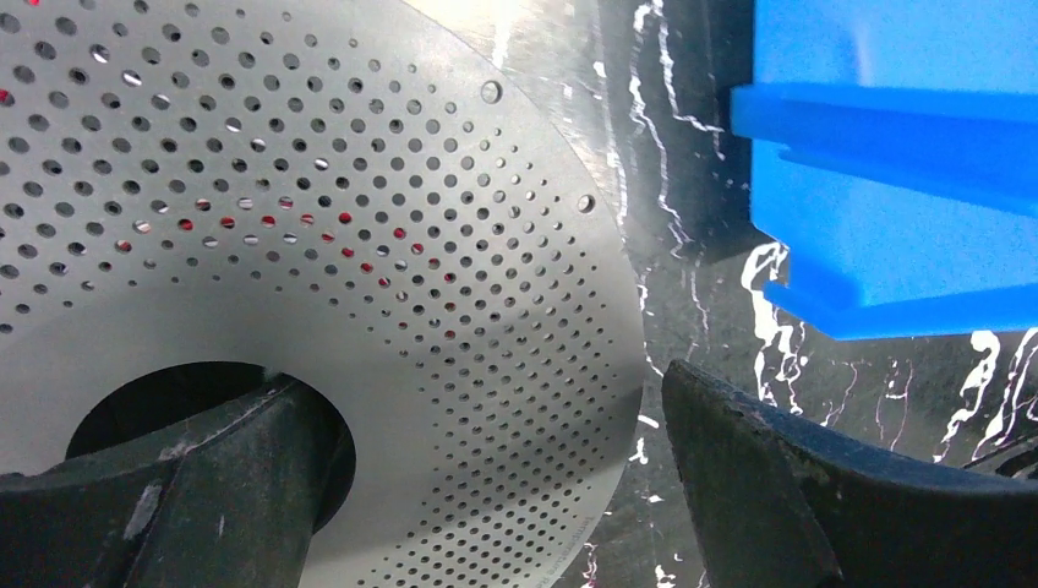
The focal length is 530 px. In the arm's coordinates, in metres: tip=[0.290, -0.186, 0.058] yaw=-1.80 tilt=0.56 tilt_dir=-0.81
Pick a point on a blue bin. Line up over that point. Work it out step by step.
Blue bin: pixel (884, 113)
Going straight down, the gripper lands at: (501, 362)
Error right in the image ≈ 0.091 m
Error up in the image ≈ 0.066 m
Image right, in the arm's axes = (cos(yaw), sin(yaw)) = (cos(-1.80), sin(-1.80)) = (-0.227, -0.974)
Image up, in the arm's axes = (-sin(yaw), cos(yaw)) = (0.974, -0.227)
Move = error right · image right + error up · image up = 0.091 · (-0.227, -0.974) + 0.066 · (0.974, -0.227) = (0.044, -0.104) m
New position = tip + move = (0.290, -0.186) + (0.044, -0.104) = (0.334, -0.290) m
Length of the move = √(0.044² + (-0.104)²) = 0.113 m
Lined up before the move (within 0.02 m)? 0.113 ≥ 0.02, so no
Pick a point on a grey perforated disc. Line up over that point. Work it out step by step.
Grey perforated disc: pixel (300, 202)
Going straight down, the gripper lands at: (501, 362)
Error right in the image ≈ -0.045 m
Error up in the image ≈ 0.055 m
Image right, in the arm's axes = (cos(yaw), sin(yaw)) = (cos(-1.80), sin(-1.80)) = (-0.227, -0.974)
Image up, in the arm's axes = (-sin(yaw), cos(yaw)) = (0.974, -0.227)
Move = error right · image right + error up · image up = -0.045 · (-0.227, -0.974) + 0.055 · (0.974, -0.227) = (0.064, 0.031) m
New position = tip + move = (0.290, -0.186) + (0.064, 0.031) = (0.354, -0.155) m
Length of the move = √(0.064² + 0.031²) = 0.071 m
Lined up before the move (within 0.02 m)? 0.071 ≥ 0.02, so no
